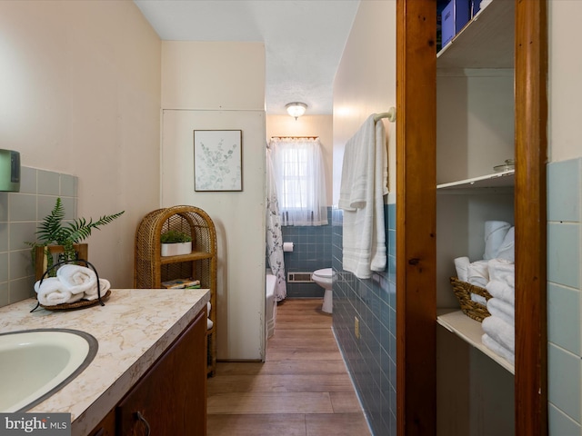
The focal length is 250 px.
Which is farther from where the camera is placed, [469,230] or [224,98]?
[224,98]

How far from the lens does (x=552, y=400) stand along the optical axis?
1.48 ft

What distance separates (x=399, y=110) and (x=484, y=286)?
68cm

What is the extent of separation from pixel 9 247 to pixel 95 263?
45 cm

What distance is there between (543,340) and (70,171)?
64.7 inches

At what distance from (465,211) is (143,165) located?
6.06 feet

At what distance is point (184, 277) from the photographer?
6.20 ft

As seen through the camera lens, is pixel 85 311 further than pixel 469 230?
No

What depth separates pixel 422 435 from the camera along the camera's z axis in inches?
35.7

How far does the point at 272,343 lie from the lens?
2172 millimetres

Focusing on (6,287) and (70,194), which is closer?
(6,287)

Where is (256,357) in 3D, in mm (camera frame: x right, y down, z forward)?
(-262, 1072, 1901)

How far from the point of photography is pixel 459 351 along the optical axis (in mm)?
949

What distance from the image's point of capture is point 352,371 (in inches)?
66.6

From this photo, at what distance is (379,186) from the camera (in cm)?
111

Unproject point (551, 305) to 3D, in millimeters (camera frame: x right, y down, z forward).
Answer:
(477, 161, 453)

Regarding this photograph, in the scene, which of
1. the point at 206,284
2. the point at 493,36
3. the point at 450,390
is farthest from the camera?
the point at 206,284

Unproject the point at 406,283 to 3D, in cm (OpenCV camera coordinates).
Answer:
(43, 25, 92)

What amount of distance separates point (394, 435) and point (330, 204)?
8.56 feet

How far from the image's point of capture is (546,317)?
1.50 ft

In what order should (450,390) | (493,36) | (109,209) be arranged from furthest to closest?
(109,209)
(450,390)
(493,36)

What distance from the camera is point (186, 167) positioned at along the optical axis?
1.91 meters

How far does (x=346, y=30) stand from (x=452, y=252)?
168 cm
